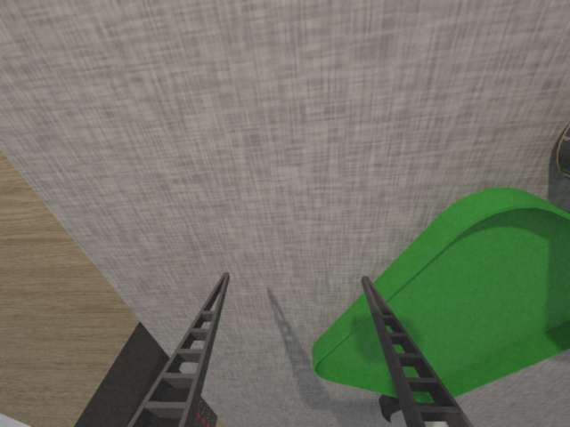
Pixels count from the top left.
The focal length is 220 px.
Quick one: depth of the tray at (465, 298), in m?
0.198 m.

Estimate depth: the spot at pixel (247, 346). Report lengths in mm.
272 mm.

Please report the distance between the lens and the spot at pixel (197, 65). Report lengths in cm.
11.5 cm.

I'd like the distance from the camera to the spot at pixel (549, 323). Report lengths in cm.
21.0 cm.

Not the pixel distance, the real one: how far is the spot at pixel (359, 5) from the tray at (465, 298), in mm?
231 mm.

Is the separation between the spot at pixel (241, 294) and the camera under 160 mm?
No.

